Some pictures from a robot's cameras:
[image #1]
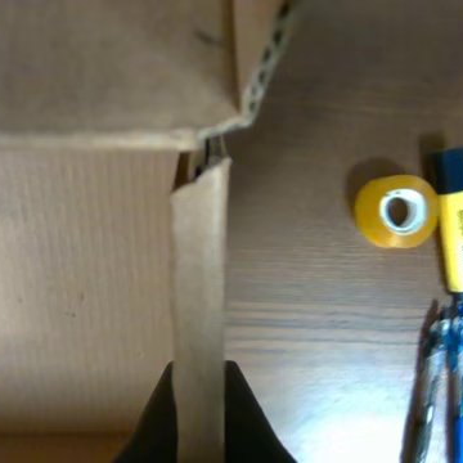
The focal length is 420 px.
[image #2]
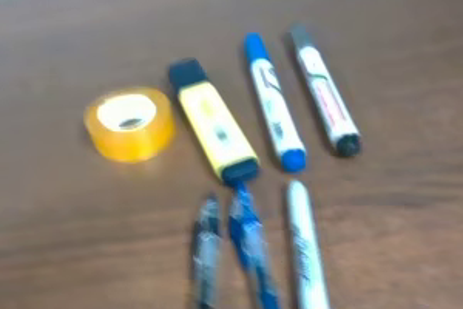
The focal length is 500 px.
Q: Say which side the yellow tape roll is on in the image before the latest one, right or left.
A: right
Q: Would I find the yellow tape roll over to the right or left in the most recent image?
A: left
